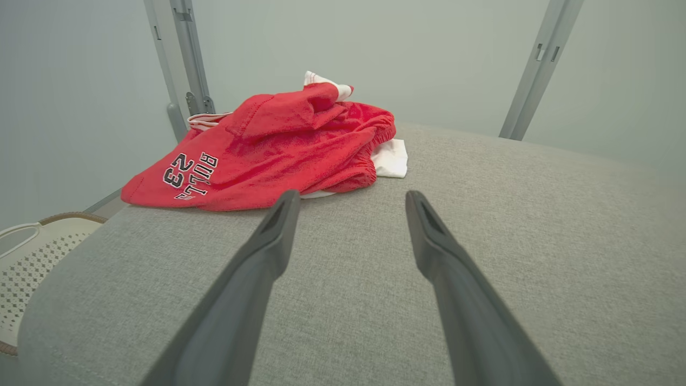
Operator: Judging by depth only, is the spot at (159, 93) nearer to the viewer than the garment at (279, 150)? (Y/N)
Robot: N.
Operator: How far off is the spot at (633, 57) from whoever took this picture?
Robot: ~53.1 centimeters.
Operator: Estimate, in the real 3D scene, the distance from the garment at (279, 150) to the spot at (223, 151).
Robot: ~5.7 centimeters.
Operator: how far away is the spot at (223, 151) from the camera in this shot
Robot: ~25.4 centimeters.
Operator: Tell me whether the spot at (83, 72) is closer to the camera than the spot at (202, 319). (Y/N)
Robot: N.
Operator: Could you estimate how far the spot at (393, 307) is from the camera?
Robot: ~18.5 centimeters.
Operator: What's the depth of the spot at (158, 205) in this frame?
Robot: ~25.1 centimeters.
